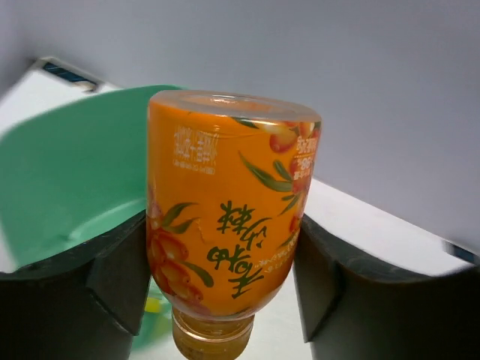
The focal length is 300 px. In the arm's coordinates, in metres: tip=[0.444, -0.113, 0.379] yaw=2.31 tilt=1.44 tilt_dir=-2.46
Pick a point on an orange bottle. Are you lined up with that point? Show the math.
Orange bottle: at (226, 203)
Spot straight below the gripper: (223, 215)
Error right in the image ≈ -0.019 m
Error up in the image ≈ -0.021 m (measured parallel to the ground, though from here the point appears above the landing spot)
Image right, in the arm's axes = (cos(yaw), sin(yaw)) = (cos(2.31), sin(2.31)) = (-0.674, 0.739)
Image up, in the arm's axes = (-sin(yaw), cos(yaw)) = (-0.739, -0.674)
Move = error right · image right + error up · image up = -0.019 · (-0.674, 0.739) + (-0.021) · (-0.739, -0.674) = (0.028, 0.000) m
Goal = tip + move = (0.444, -0.113) + (0.028, 0.000) = (0.472, -0.113) m
Distance to move = √(0.028² + 0.000²) = 0.028 m
Lined up (within 0.02 m)? 0.028 ≥ 0.02, so no
